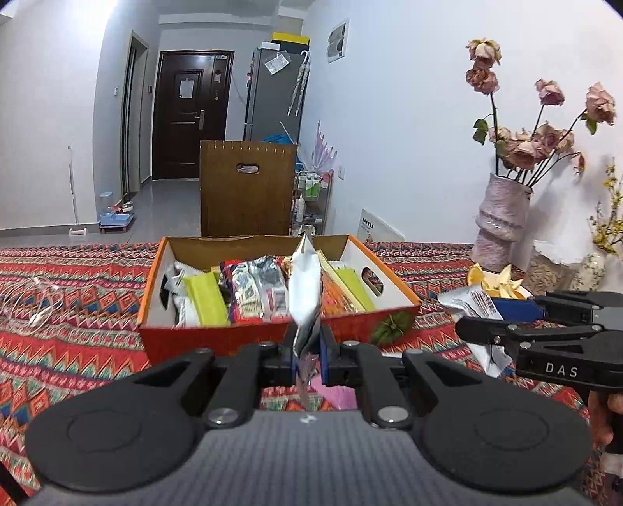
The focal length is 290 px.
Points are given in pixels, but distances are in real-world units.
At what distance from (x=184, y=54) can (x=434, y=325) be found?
472.3cm

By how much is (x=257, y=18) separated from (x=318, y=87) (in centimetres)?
239.0

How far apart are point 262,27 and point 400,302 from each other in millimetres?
4716

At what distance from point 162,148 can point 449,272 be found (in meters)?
4.500

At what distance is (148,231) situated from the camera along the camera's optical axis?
7.623 feet

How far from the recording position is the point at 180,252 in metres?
0.434

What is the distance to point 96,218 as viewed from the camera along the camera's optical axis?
2111 mm

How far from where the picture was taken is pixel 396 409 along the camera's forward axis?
2.37 inches

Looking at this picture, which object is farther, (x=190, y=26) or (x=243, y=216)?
(x=190, y=26)

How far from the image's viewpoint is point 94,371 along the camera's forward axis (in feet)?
0.795

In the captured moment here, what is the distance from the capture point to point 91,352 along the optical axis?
264 mm

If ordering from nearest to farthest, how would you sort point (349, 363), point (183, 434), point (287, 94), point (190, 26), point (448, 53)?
point (183, 434)
point (349, 363)
point (448, 53)
point (287, 94)
point (190, 26)

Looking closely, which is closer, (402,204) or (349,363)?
(349,363)

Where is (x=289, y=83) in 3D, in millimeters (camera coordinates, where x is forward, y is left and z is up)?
(2501, 201, 1737)

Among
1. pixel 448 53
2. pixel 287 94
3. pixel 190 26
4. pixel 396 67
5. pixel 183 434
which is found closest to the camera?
pixel 183 434

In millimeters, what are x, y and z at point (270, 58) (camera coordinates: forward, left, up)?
(2333, 376, 1950)

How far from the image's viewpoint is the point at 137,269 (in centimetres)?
44.1

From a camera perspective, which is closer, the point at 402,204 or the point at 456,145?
the point at 456,145

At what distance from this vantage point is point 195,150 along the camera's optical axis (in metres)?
4.049

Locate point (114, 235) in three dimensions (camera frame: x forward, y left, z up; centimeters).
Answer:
(214.0, 170.9, 20.8)

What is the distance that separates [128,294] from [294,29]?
11.964 feet

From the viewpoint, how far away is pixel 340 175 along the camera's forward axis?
73.77 inches

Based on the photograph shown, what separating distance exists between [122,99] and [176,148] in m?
1.612
